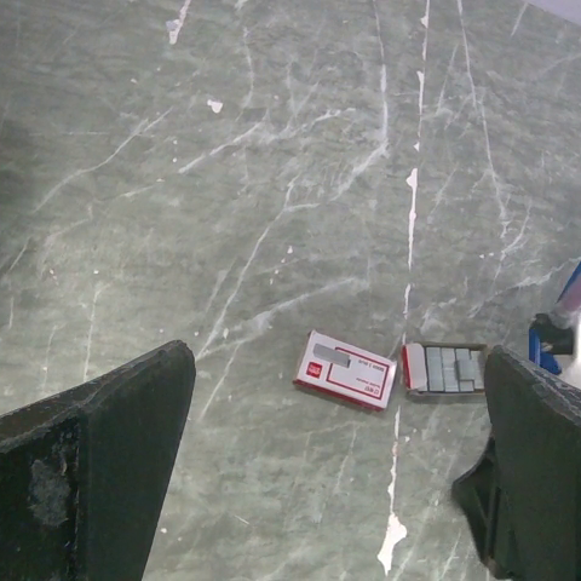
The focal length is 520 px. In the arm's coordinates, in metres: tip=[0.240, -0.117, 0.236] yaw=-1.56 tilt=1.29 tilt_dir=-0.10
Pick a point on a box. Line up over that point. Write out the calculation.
Box: at (346, 372)
Going straight down, the gripper lands at: (225, 437)
Error right in the image ≈ 0.079 m
Error up in the image ≈ 0.048 m
Image right, in the arm's axes = (cos(yaw), sin(yaw)) = (cos(-1.56), sin(-1.56)) = (0.011, -1.000)
Image up, in the arm's axes = (-sin(yaw), cos(yaw)) = (1.000, 0.011)
Move = error right × image right + error up × image up = 0.079 × (0.011, -1.000) + 0.048 × (1.000, 0.011) = (0.049, -0.078) m
New position = tip + move = (0.240, -0.117) + (0.049, -0.078) = (0.289, -0.195) m
Distance to move = √(0.049² + (-0.078)²) = 0.092 m
Lined up to begin with (within 0.02 m)? 0.092 ≥ 0.02, so no
